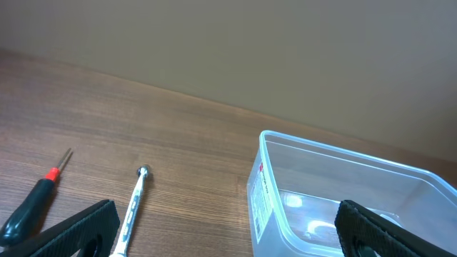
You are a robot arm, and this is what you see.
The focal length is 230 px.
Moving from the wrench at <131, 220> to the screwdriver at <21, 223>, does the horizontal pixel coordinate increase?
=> No
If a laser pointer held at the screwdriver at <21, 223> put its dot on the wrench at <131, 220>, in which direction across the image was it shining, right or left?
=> Right
